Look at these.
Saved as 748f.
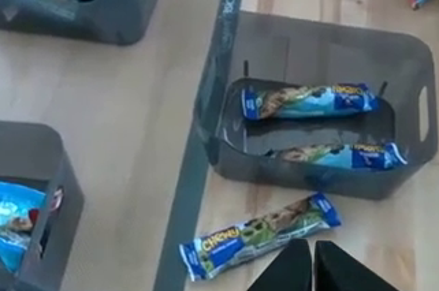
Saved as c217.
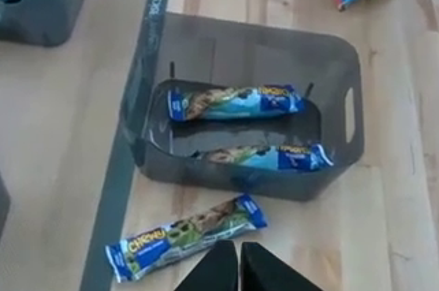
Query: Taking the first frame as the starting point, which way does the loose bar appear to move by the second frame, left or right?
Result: left
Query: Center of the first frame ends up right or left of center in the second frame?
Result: left
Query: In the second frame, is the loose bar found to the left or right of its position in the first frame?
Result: left
